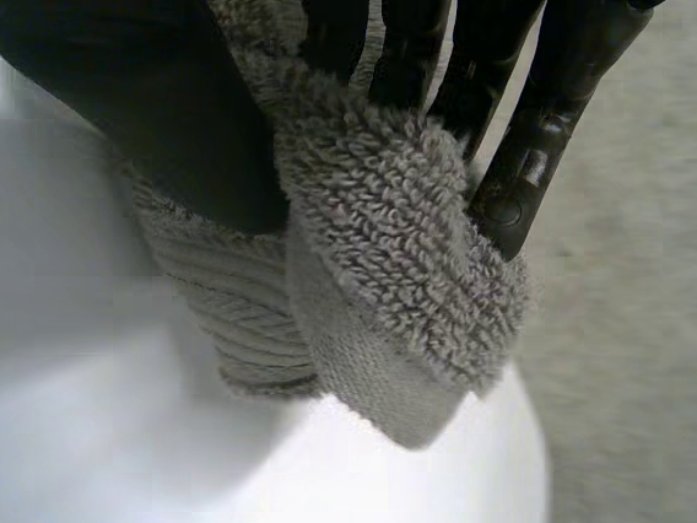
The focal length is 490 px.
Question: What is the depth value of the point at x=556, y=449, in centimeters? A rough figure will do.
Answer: Roughly 64 cm.

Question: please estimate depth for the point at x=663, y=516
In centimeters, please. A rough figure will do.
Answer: Roughly 60 cm.

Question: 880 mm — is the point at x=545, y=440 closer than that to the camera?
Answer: Yes.

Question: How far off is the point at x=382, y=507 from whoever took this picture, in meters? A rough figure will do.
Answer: Roughly 0.22 m.

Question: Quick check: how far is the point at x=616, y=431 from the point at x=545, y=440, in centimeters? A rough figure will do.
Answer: Roughly 9 cm.

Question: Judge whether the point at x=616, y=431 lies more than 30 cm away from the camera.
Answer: Yes.

